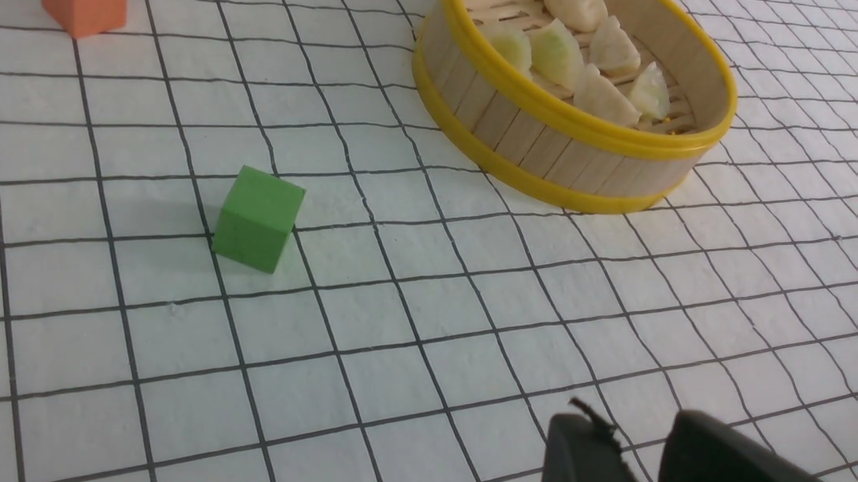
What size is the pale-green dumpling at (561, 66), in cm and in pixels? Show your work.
Actual size ≈ 4.6 cm
Edge pixels: (541, 29), (573, 88)
Size in the image = sqrt((573 - 541)^2 + (88 - 29)^2) = 67 px
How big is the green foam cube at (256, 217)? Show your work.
Actual size ≈ 4.8 cm
Edge pixels: (240, 261), (273, 177)
Size in the image = sqrt((273 - 240)^2 + (261 - 177)^2) = 90 px
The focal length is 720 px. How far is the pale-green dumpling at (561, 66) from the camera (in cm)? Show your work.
Depth = focal length * actual size / size in the image = 720 * 4.6 / 67 = 49.4 cm
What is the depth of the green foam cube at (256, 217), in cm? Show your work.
Depth = focal length * actual size / size in the image = 720 * 4.8 / 90 = 38.4 cm
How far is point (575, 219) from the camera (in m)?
0.496
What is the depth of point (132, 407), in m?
0.315
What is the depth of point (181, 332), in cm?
34.5
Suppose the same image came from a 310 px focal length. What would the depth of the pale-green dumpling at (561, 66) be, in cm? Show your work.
Depth = focal length * actual size / size in the image = 310 * 4.6 / 67 = 21.3 cm
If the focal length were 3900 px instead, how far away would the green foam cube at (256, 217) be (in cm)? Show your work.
Depth = focal length * actual size / size in the image = 3900 * 4.8 / 90 = 208.0 cm
